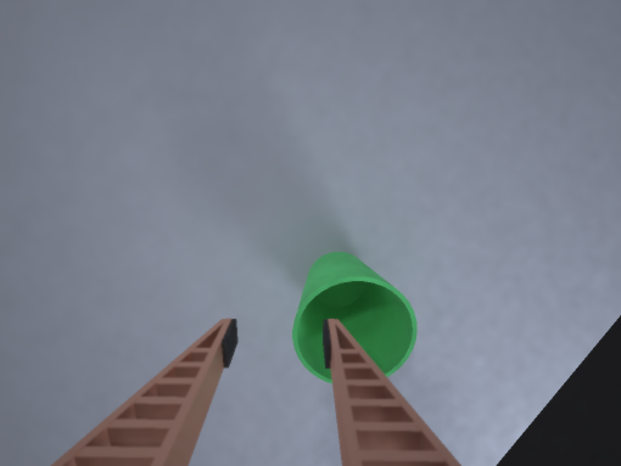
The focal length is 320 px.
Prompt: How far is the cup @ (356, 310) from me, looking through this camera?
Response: 284 mm.

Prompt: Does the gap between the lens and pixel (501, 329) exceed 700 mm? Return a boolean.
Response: False

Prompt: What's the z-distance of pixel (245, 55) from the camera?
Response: 249 mm.

